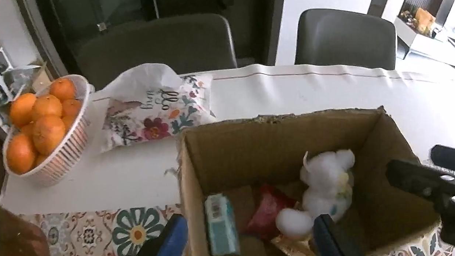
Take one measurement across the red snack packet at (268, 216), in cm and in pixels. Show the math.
True span ~ 6.8 cm
Edge pixels: (260, 238), (279, 190)
Span in pixels = sqrt((279 - 260)**2 + (238 - 190)**2) = 52 px
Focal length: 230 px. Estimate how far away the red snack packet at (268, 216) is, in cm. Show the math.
Distance from the camera = focal length * true span / span in pixels = 230 * 6.8 / 52 = 30.1 cm
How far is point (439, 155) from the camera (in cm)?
14.2
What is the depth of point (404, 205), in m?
0.214
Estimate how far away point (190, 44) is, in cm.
42.3
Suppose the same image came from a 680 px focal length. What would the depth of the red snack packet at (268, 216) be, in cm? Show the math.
Distance from the camera = focal length * true span / span in pixels = 680 * 6.8 / 52 = 88.9 cm
